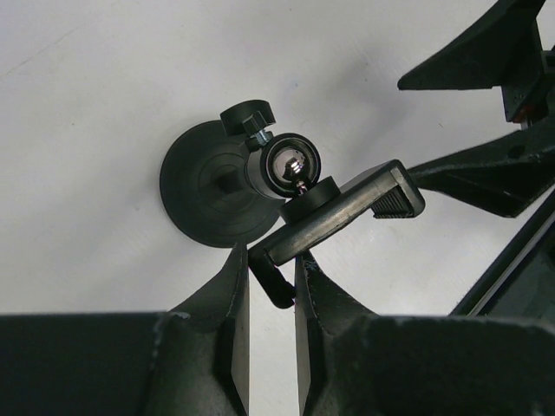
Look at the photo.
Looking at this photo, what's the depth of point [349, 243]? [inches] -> 13.5 inches.
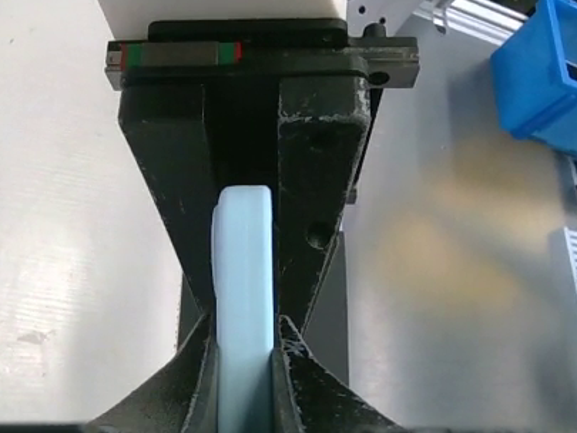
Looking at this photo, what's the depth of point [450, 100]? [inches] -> 30.5 inches.
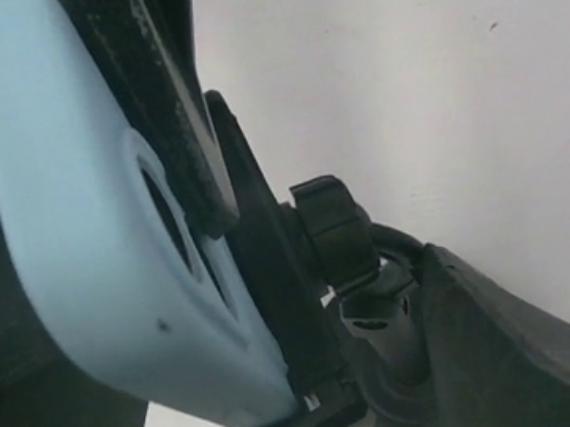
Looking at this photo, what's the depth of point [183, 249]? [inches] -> 2.8 inches.
